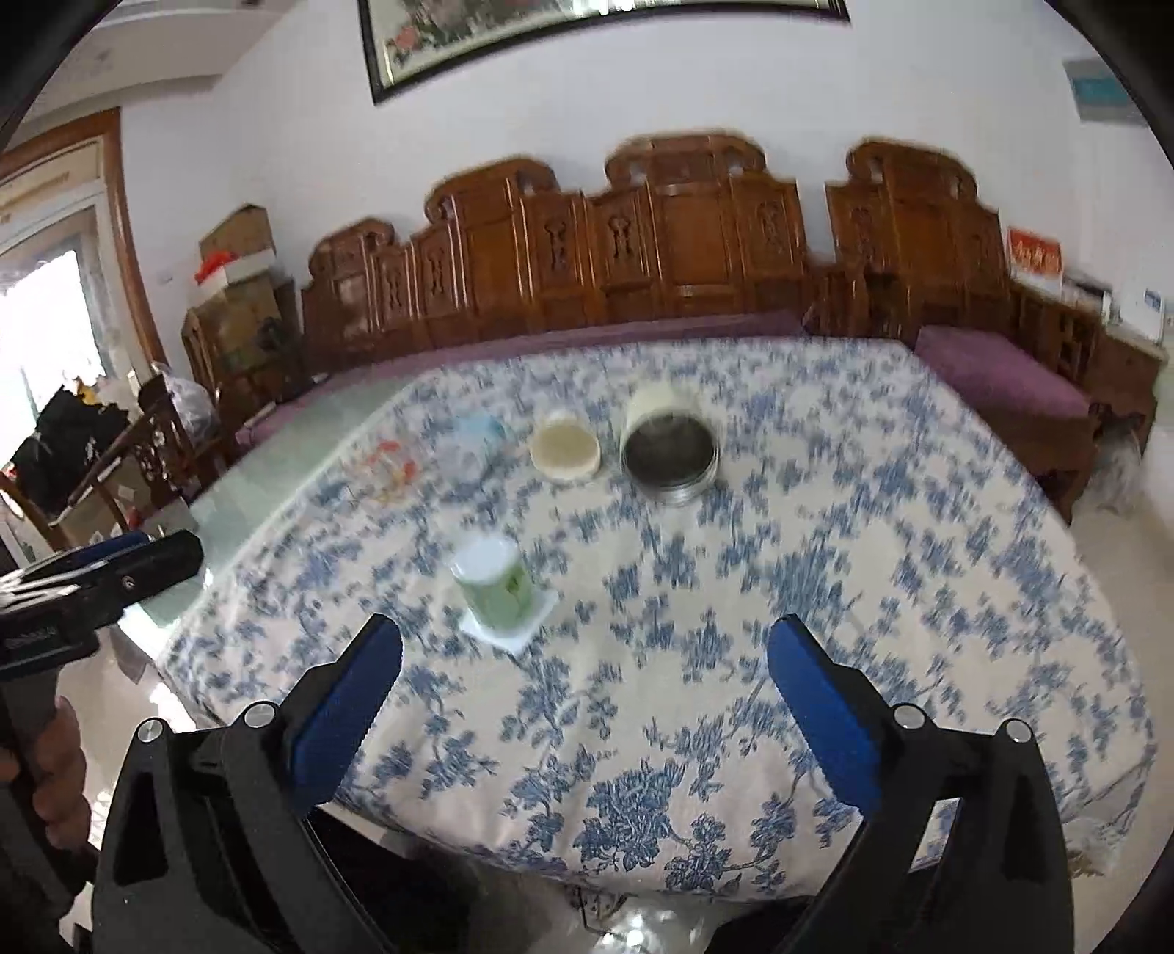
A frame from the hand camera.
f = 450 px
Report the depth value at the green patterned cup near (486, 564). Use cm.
30cm

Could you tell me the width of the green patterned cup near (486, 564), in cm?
5cm

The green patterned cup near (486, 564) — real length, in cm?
7cm

